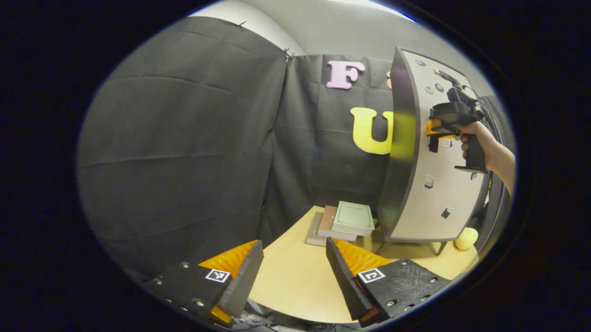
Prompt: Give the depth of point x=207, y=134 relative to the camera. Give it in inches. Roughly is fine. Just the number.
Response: 23

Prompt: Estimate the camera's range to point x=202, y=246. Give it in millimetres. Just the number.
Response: 618

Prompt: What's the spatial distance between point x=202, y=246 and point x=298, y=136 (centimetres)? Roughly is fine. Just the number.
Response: 98

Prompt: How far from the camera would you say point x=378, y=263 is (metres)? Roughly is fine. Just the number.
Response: 0.08

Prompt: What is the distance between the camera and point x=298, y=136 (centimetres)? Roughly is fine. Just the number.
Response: 93

